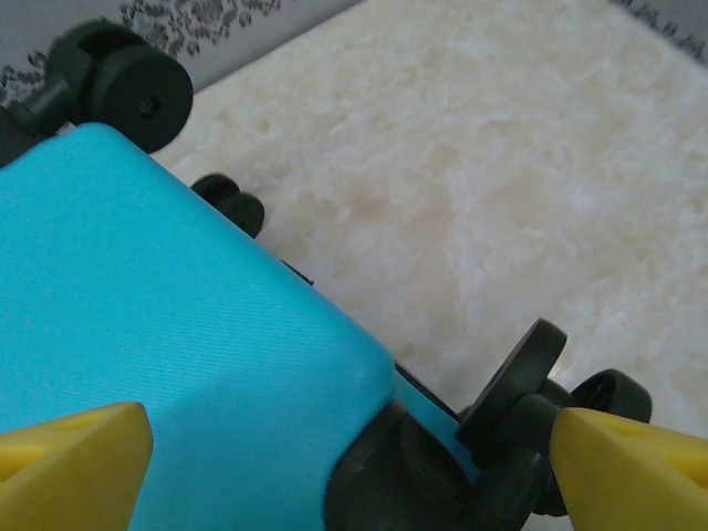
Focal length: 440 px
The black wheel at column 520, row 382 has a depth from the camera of 15.1 centimeters.
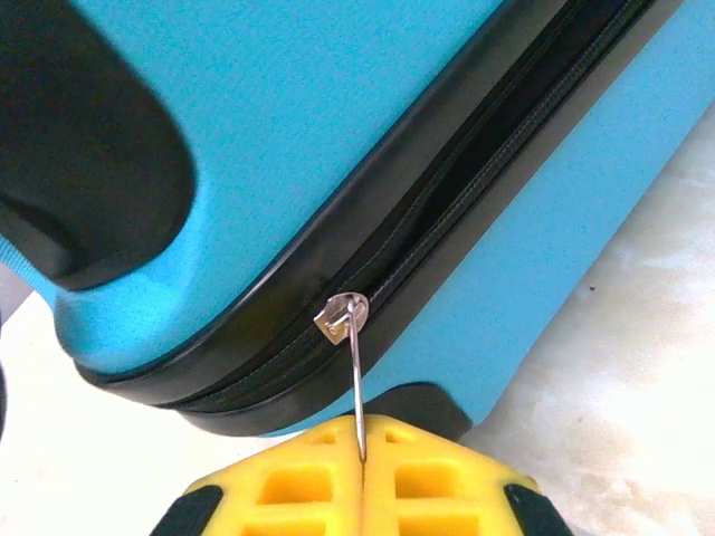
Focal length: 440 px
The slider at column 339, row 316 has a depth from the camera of 8.9 centimeters.
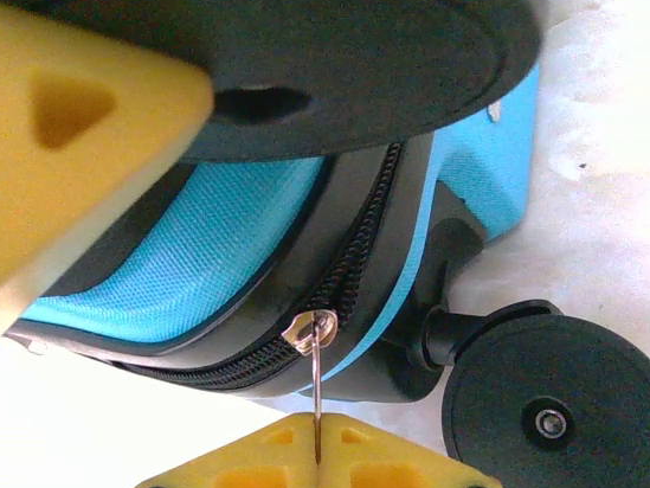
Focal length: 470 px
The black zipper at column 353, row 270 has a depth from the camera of 11.1 centimeters.
